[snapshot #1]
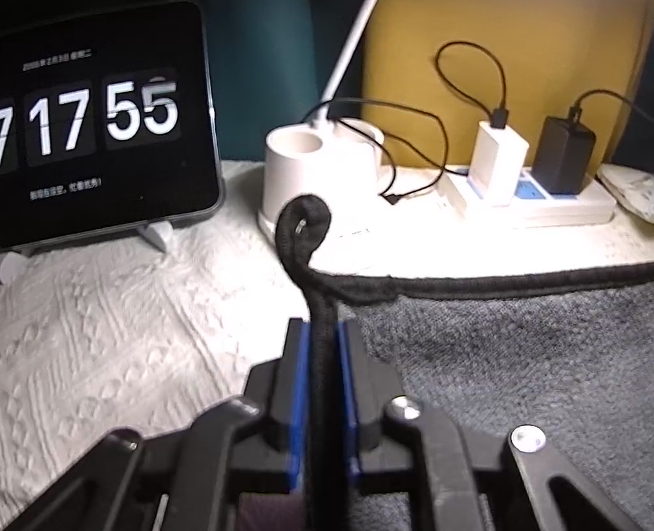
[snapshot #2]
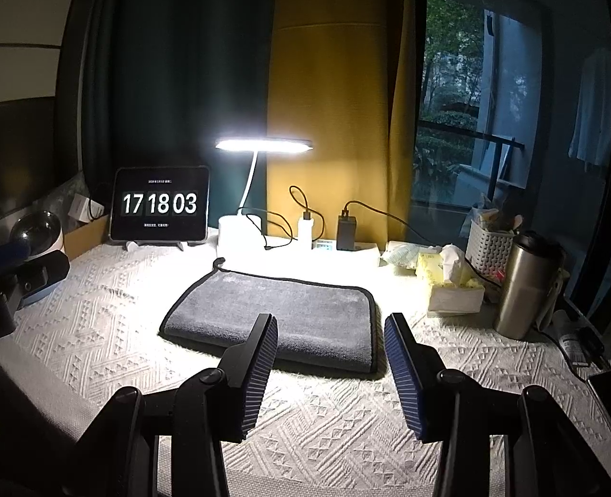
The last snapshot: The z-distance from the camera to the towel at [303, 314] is 442 millimetres.
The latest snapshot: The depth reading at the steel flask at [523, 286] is 346 millimetres.
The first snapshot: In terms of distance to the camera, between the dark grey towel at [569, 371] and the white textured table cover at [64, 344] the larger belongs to the white textured table cover.
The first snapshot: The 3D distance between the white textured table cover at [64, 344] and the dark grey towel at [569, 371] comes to 264 millimetres.
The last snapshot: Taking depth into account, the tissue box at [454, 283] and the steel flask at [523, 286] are 111 millimetres apart.
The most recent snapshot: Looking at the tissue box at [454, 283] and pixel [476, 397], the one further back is the tissue box at [454, 283].
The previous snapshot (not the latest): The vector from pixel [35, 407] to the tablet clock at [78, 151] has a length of 188 millimetres.
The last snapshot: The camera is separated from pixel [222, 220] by 622 millimetres.
